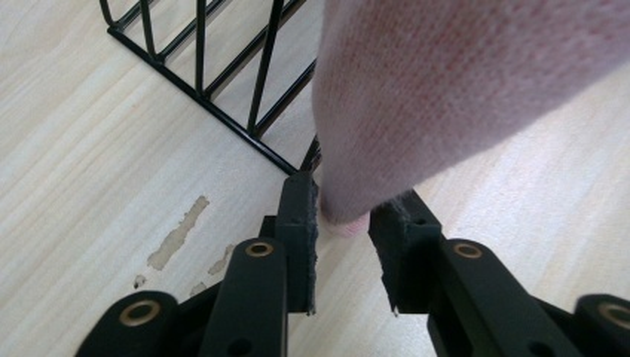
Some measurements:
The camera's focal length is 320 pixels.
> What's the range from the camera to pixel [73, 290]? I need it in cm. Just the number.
14.5
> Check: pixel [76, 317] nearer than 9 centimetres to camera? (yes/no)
No.
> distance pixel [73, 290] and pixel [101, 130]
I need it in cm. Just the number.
7.7
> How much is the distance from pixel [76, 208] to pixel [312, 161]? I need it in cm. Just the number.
11.5
